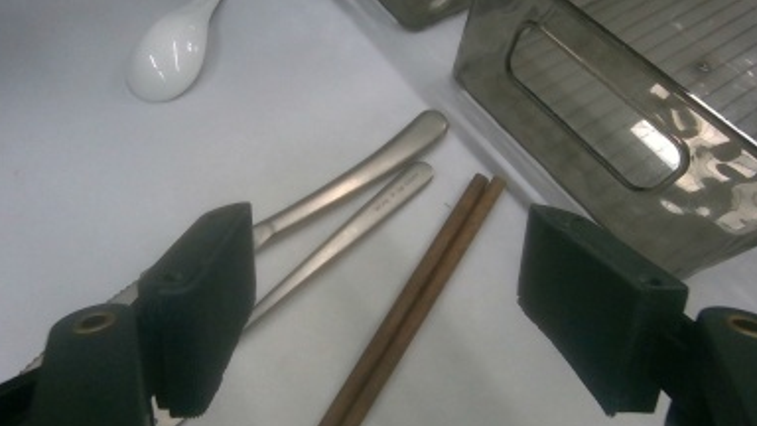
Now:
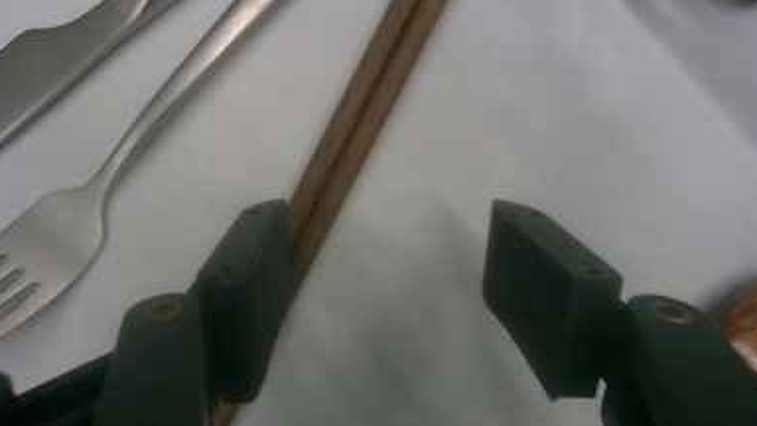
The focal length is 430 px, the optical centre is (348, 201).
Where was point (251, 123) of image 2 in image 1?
[324, 322]
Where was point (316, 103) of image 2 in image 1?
[369, 314]
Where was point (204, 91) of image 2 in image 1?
[295, 296]
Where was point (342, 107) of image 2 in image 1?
[387, 320]
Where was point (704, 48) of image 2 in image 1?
hidden
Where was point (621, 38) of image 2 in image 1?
hidden
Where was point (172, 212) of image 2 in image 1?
[259, 379]
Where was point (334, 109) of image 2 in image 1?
[381, 320]
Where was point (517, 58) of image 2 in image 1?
[509, 299]
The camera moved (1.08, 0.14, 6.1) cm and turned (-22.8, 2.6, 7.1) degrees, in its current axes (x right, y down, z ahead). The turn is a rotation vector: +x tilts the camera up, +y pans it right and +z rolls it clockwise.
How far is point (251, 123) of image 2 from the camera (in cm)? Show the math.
Match in image 1: (324, 322)
Lens distortion: small
Without the rotation = (324, 322) rotated by (22.8, -2.6, -7.1) degrees = (309, 151)
Parallax in x = 309 - 251 = 58 px
Pixels from centre = 309 - 348 = -39 px
Depth = (focal length × move right - pixels from centre × move ahead) / parallax = (430 × 1.08 - (-39) × 6.1) / 58 = (464.4 - (-237.9)) / 58 = 702.3 / 58 = 12.1 cm
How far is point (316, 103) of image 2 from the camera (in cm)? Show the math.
Match in image 1: (369, 314)
Lens distortion: small
Without the rotation = (369, 314) rotated by (22.8, -2.6, -7.1) degrees = (352, 138)
Parallax in x = 352 - 316 = 36 px
Pixels from centre = 352 - 348 = 4 px
Depth = (focal length × move right - pixels from centre × move ahead) / parallax = (430 × 1.08 - 4 × 6.1) / 36 = (464.4 - 24.4) / 36 = 440 / 36 = 12.2 cm
